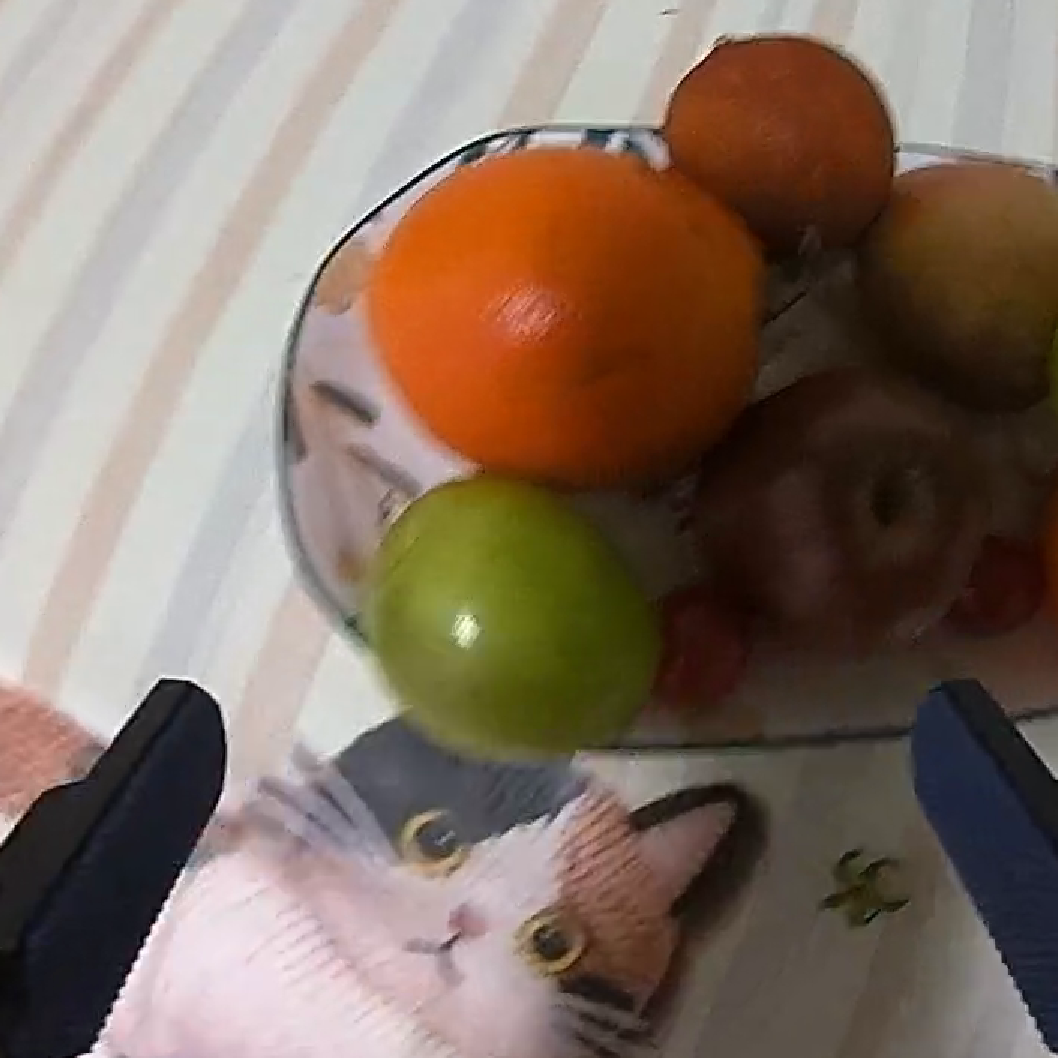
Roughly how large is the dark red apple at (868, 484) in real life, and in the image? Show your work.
Real size ≈ 5.9 cm
Edges: (759, 618), (938, 399)
Size in pixels = √((938 − 759)² + (618 − 399)²) = 283 px
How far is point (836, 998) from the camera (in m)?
0.199
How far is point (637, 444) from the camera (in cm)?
17.6
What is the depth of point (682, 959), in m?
0.202
